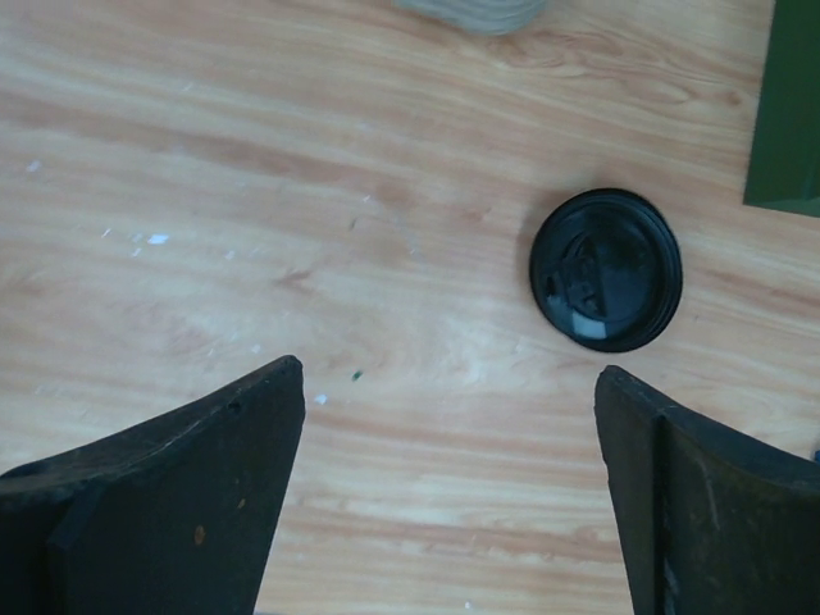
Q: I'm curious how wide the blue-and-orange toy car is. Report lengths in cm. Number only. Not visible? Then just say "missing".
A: missing
